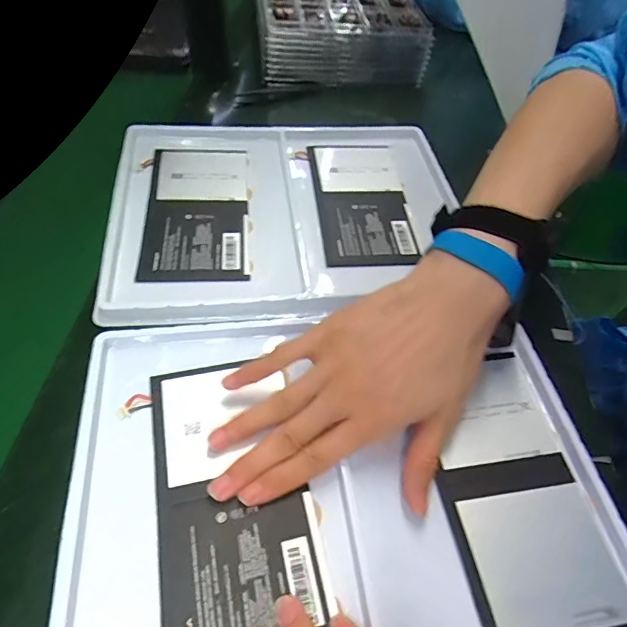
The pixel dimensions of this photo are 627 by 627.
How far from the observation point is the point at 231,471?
261mm

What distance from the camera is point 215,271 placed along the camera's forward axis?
0.359 meters

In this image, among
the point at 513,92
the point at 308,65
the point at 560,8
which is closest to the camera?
the point at 560,8

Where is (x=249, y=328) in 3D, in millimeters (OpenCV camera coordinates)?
(-49, 11, 335)

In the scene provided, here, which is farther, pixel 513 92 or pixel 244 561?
pixel 513 92

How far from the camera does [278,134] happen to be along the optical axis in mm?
466

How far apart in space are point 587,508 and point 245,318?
0.260 m

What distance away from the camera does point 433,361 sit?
25.4 centimetres

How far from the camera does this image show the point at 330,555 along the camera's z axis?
25.5 centimetres

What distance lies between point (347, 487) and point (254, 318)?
13.9 cm

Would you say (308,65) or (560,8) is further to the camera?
(308,65)

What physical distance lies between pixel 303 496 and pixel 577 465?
179mm

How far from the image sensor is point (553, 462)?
0.293 metres

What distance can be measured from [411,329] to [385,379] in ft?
0.108

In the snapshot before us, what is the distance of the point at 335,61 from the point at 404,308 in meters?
0.406

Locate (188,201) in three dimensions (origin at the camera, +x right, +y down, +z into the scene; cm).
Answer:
(-11.6, -10.4, 40.7)

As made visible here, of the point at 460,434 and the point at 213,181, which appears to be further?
the point at 213,181

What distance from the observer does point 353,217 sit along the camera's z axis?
1.354 ft

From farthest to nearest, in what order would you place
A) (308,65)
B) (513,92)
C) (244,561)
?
1. (308,65)
2. (513,92)
3. (244,561)

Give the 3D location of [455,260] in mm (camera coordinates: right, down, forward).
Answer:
(81, -31, 254)

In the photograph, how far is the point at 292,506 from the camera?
0.869 feet

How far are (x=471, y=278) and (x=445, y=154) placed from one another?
52.7 cm

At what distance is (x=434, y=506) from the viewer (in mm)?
273
